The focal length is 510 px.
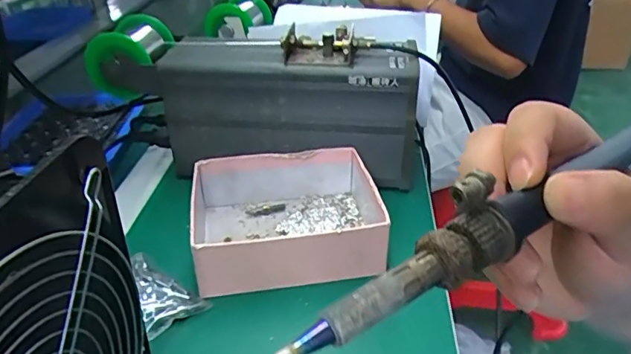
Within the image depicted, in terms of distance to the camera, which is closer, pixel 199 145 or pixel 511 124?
pixel 511 124

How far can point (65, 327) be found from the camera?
22.3cm

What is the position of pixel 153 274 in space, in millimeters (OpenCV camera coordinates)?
(-134, 80, 425)

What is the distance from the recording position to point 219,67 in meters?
0.50

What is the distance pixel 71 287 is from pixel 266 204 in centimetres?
29.9

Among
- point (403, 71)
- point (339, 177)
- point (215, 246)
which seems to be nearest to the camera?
point (215, 246)

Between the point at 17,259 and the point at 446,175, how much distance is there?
81.2 cm

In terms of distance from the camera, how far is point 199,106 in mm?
518

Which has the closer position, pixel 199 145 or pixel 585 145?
pixel 585 145

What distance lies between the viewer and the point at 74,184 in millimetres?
234

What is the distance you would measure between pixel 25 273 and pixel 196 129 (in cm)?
34.9

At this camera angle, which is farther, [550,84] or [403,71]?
[550,84]

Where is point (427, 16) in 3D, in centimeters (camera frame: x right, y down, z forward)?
(13.0, -18.7, 59.7)

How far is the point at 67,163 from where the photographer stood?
22.6 centimetres

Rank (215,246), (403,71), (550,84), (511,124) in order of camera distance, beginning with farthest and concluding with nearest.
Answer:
(550,84) → (403,71) → (215,246) → (511,124)

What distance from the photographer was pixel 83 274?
233mm

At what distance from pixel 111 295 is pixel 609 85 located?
7.385 feet

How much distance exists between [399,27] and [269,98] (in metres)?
0.21

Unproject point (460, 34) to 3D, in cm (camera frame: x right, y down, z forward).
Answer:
(23.5, -23.1, 83.2)

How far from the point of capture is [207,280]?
0.41 meters

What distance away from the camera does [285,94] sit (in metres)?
0.50

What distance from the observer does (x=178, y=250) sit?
475 mm

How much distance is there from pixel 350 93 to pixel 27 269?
346 millimetres
